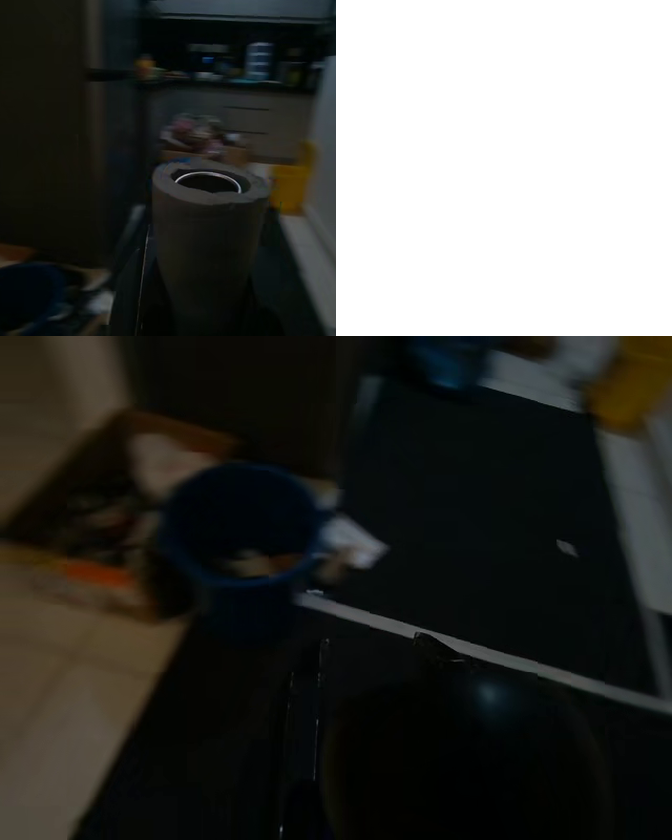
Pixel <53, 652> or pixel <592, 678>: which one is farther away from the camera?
Pixel <592, 678>
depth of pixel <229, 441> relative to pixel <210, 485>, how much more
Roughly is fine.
20 cm
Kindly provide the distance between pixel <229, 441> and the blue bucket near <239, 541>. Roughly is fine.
26 cm
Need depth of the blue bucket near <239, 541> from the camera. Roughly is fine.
93 cm
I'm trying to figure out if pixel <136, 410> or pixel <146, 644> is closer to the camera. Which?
Pixel <146, 644>
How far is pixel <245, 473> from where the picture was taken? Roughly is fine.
81 cm
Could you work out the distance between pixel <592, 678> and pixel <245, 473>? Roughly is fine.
86 cm
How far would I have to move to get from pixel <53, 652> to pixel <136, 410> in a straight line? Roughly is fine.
58 cm
